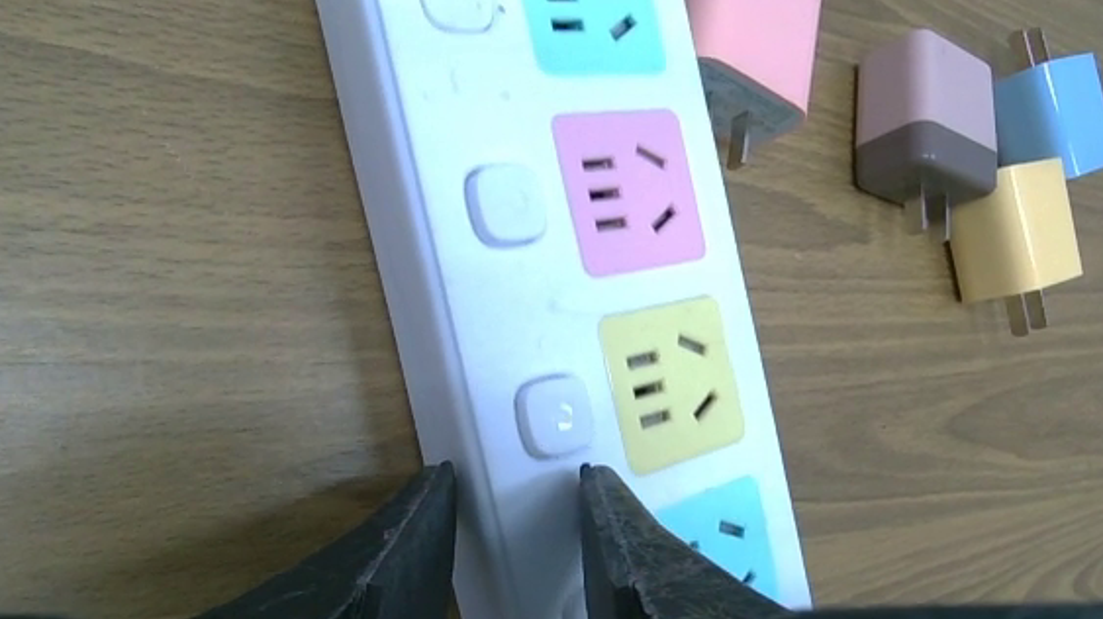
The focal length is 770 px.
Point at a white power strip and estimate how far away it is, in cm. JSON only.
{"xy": [512, 49], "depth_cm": 14.9}
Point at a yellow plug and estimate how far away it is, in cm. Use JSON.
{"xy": [1013, 245], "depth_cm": 24.9}
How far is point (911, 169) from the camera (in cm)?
23.1
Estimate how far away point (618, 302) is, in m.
0.157
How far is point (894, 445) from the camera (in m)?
0.247
